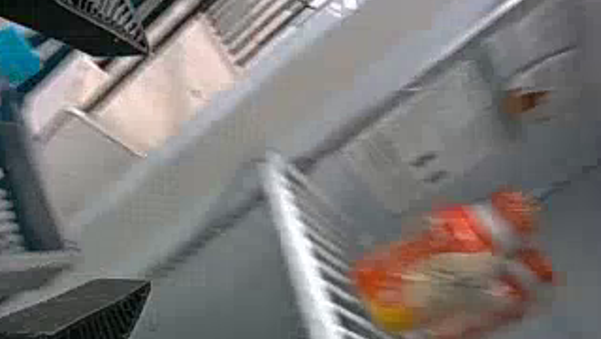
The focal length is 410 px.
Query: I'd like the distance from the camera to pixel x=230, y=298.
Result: ~48.2 centimeters.
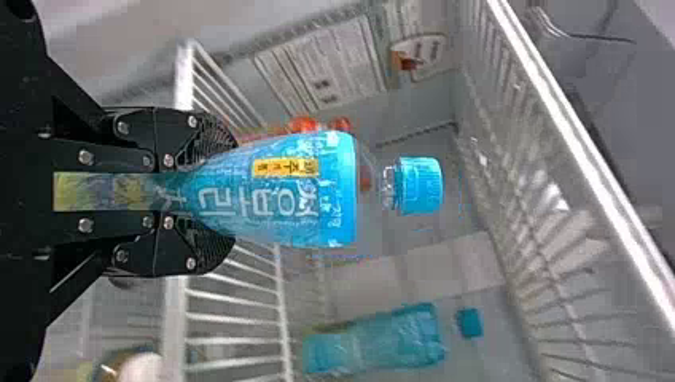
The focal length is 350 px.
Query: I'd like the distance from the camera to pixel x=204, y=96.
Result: ~35.4 centimeters.
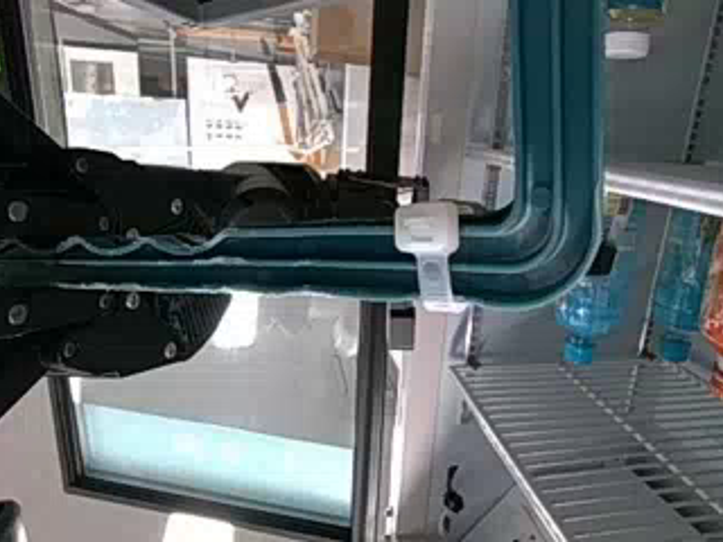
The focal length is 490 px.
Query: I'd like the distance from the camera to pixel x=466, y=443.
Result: ~65.2 centimeters.
